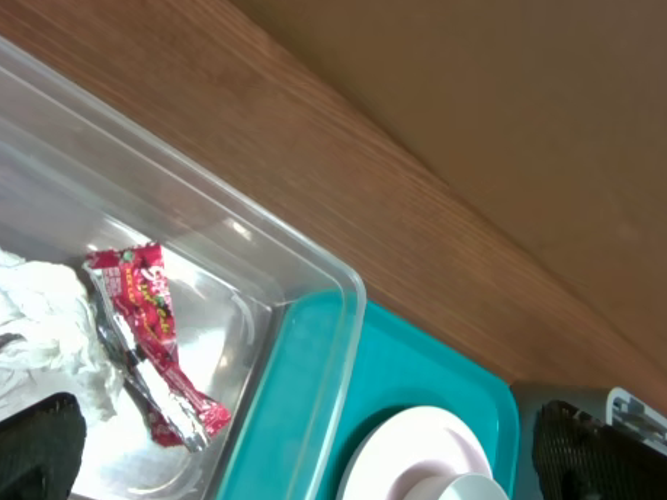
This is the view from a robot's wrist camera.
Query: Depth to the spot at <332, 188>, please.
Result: The camera is 0.445 m from the spot at <332, 188>.
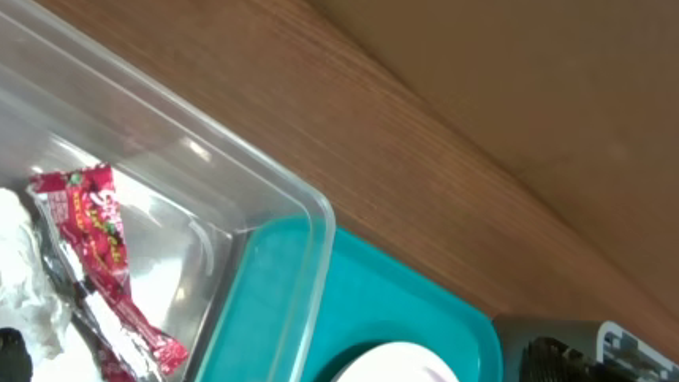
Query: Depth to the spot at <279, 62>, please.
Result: The camera is 0.436 m from the spot at <279, 62>.
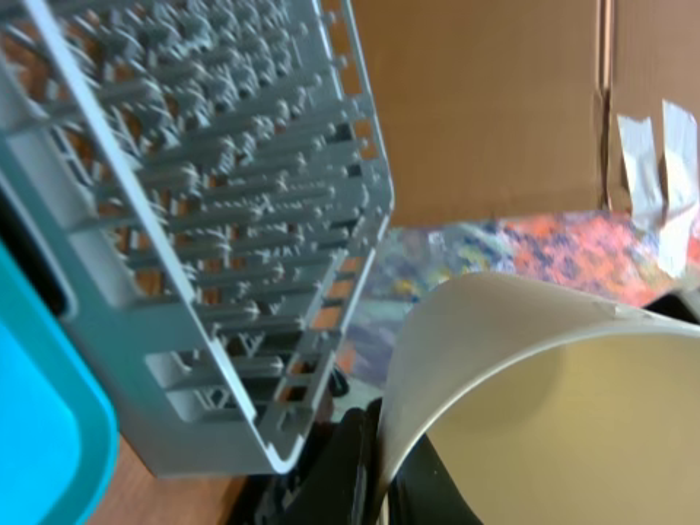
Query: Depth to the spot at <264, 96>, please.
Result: The camera is 0.498 m from the spot at <264, 96>.
